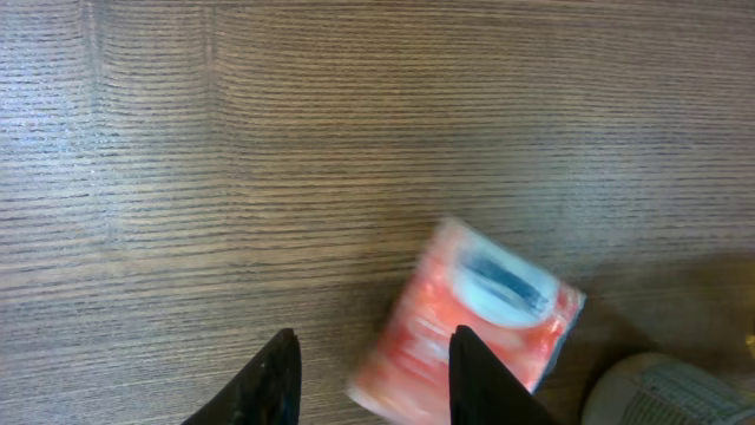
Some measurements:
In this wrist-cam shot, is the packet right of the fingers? Yes.
